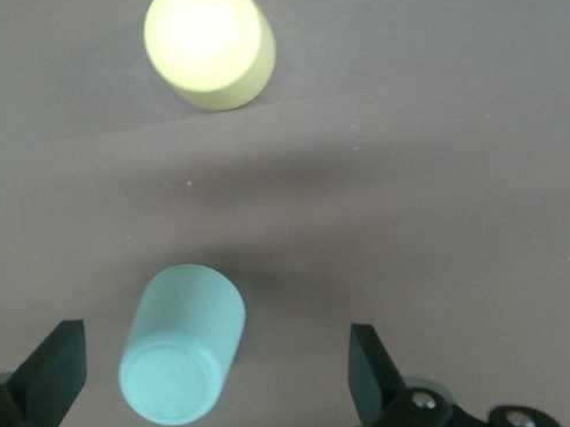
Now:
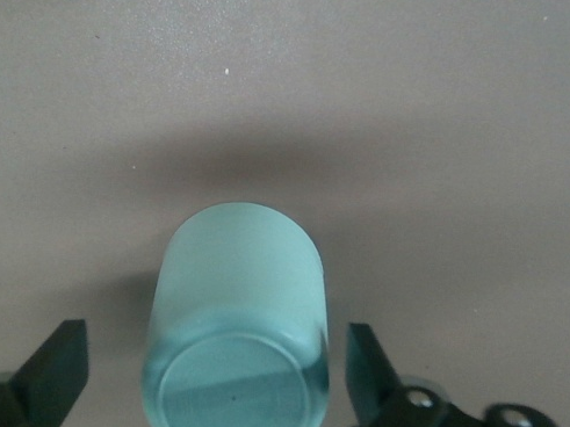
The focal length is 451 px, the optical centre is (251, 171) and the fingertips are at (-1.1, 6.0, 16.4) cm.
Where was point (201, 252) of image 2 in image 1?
[163, 298]
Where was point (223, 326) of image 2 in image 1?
[165, 343]
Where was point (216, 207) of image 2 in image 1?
[180, 265]
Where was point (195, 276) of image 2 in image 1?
[155, 314]
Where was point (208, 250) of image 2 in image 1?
[167, 297]
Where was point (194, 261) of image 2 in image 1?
[157, 304]
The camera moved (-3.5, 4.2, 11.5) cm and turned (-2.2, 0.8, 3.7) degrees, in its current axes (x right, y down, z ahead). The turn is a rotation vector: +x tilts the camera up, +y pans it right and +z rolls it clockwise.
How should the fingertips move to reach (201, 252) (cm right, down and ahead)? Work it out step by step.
Same point in image 1: (163, 298)
Lens distortion: small
Without the rotation = (163, 298) rotated by (2.2, -0.8, -3.7) degrees = (165, 285)
Disparity in x = 165 - 201 = -36 px
Pixels from centre = 165 - 251 = -86 px
Depth = (focal length · move right - pixels from centre · move ahead) / disparity = (451 · (-3.5) - (-86) · 11.5) / (-36) = (-1578.5 - (-989)) / (-36) = -589.5 / (-36) = 16.4 cm
Right of the camera = (x - centre x) · depth / focal length = (201 - 251) · 16.4 / 451 = -1.8 cm
Down from the camera = (y - centre y) · depth / focal length = (252 - 171) · 16.4 / 451 = 2.9 cm
From the fingertips = (right, down, depth) - fingertips = (-1.8, 2.9, 16.4) - (-1.1, 6.0, 16.4) = (-0.7, -3.1, 0.0) cm
Would closing now pinch that exact spot? no
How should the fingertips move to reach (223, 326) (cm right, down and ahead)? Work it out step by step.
Same point in image 1: (165, 343)
Lens distortion: small
Without the rotation = (165, 343) rotated by (2.2, -0.8, -3.7) degrees = (170, 329)
Disparity in x = 170 - 223 = -53 px
Pixels from centre = 170 - 251 = -81 px
Depth = (focal length · move right - pixels from centre · move ahead) / disparity = (451 · (-3.5) - (-81) · 11.5) / (-53) = (-1578.5 - (-931.5)) / (-53) = -647 / (-53) = 12.2 cm
Right of the camera = (x - centre x) · depth / focal length = (223 - 251) · 12.2 / 451 = -0.8 cm
Down from the camera = (y - centre y) · depth / focal length = (326 - 171) · 12.2 / 451 = 4.2 cm
From the fingertips = (right, down, depth) - fingertips = (-0.8, 4.2, 12.2) - (-1.1, 6.0, 16.4) = (0.3, -1.8, -4.2) cm
Would closing now pinch that exact spot? no
